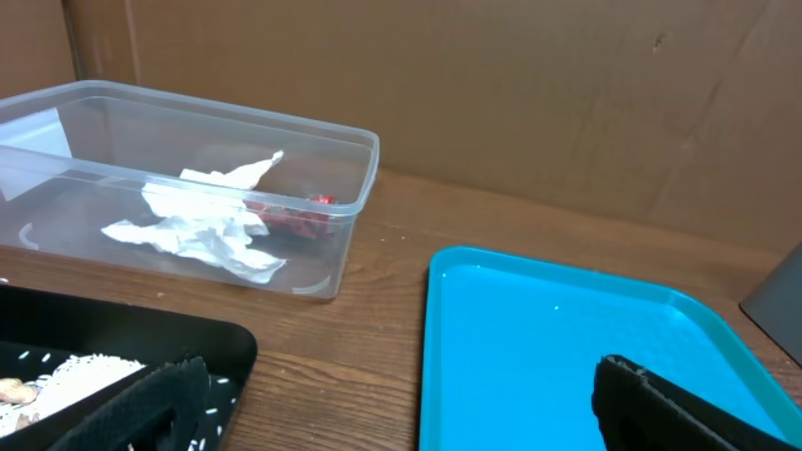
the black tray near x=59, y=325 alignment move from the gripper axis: left: 21.6 cm; down: 9.5 cm
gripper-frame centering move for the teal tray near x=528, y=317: right: 11.6 cm; down: 17.0 cm
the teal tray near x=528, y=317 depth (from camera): 37.8 cm
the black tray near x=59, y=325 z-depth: 25.4 cm
